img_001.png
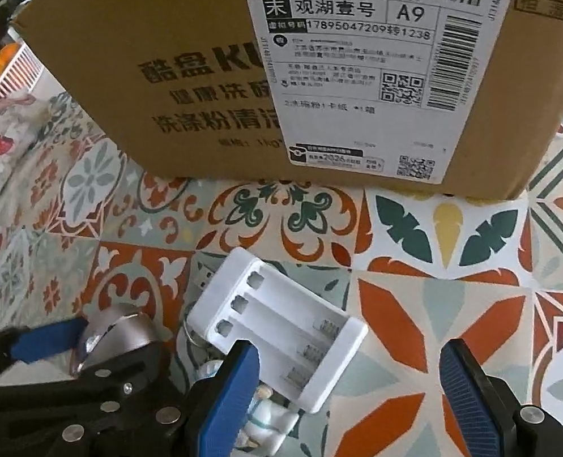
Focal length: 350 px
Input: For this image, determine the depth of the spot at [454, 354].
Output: 0.094 metres
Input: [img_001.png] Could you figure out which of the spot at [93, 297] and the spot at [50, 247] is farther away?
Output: The spot at [50, 247]
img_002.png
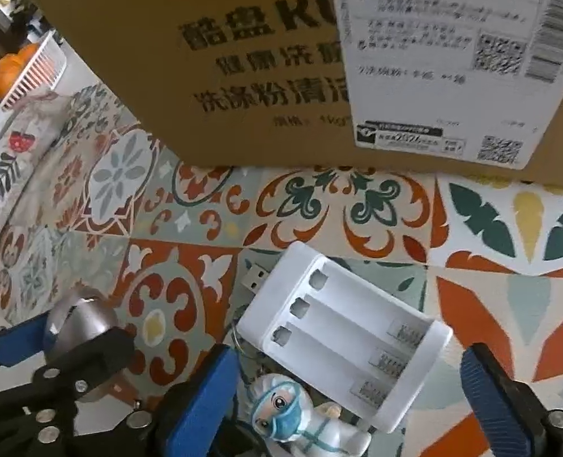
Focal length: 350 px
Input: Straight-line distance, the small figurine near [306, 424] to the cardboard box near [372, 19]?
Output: 0.139 metres
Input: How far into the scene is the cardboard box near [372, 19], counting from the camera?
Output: 0.087 metres
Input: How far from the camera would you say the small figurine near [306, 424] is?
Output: 0.116 metres
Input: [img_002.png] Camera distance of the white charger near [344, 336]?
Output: 0.131 metres
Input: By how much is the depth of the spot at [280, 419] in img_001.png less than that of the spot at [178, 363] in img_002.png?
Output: 0.030 metres
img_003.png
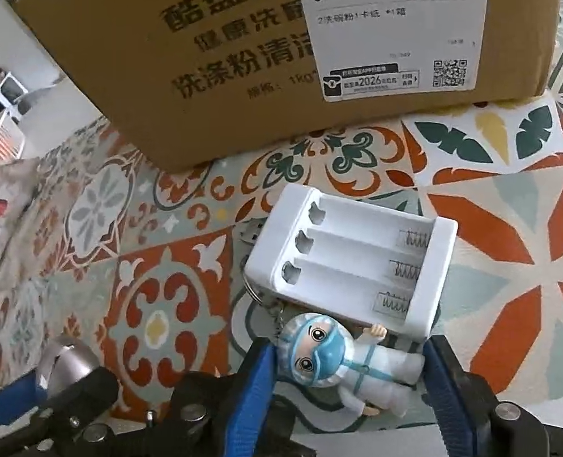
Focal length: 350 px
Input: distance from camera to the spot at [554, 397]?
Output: 0.085 metres
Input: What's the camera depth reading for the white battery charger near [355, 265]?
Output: 0.132 metres
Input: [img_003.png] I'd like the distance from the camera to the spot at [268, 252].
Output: 0.136 metres
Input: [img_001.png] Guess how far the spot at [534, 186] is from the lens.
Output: 0.154 metres
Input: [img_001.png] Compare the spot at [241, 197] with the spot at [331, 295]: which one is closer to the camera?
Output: The spot at [331, 295]
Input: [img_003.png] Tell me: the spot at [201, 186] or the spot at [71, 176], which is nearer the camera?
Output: The spot at [201, 186]
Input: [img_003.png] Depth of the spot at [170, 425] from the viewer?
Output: 0.071 metres
